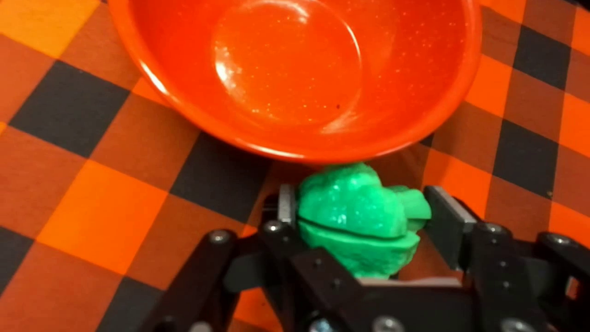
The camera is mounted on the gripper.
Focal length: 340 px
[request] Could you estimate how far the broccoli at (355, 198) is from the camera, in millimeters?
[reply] 135 mm
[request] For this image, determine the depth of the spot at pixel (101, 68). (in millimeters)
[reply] 178 mm
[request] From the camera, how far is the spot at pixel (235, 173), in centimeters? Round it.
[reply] 17 cm
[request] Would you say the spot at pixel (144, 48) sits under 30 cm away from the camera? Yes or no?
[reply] yes
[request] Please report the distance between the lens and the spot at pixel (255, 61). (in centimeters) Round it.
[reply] 19 cm
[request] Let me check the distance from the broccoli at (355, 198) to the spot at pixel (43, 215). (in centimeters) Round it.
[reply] 14 cm
